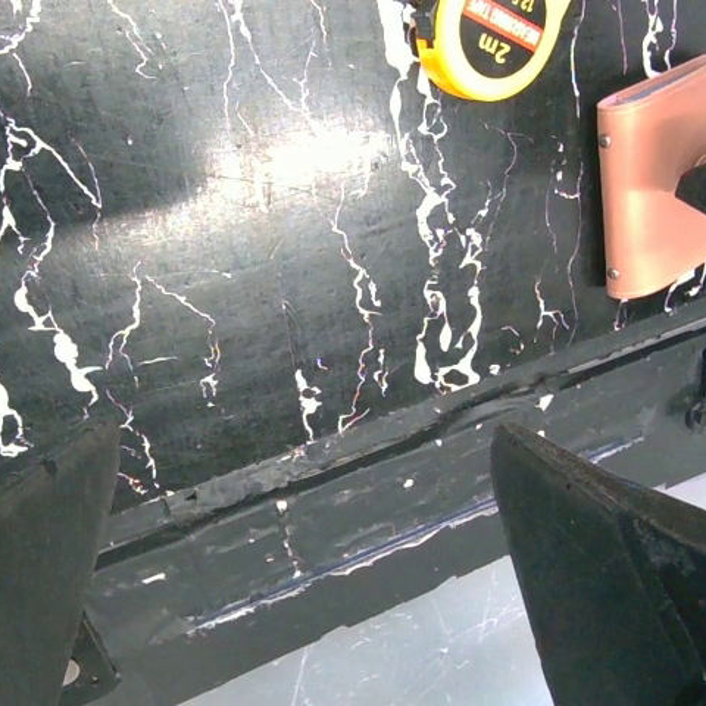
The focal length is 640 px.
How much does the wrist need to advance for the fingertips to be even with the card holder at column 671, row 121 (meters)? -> The forward offset of the card holder at column 671, row 121 from the gripper's fingertips along the gripper's axis is 0.190 m.
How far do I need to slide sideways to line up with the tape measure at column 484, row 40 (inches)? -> I need to move sideways to line up with the tape measure at column 484, row 40, and the move is 2.7 in to the right.
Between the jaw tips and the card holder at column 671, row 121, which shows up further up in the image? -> The card holder at column 671, row 121 is further up in the image.
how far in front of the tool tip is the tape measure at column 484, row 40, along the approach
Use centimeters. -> The fingertips would draw even with the tape measure at column 484, row 40 after a forward move of 16.9 cm.
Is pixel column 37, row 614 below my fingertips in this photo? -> Yes.
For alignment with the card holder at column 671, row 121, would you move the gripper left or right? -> Measured against the claw, the card holder at column 671, row 121 lies right.
